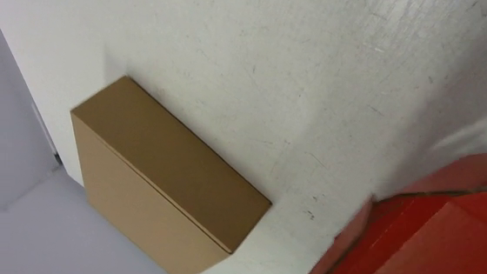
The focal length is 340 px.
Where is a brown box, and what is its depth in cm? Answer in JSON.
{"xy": [155, 181], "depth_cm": 28.1}
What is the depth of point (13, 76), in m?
0.53
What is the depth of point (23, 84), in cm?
56.0
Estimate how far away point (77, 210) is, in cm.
72.3
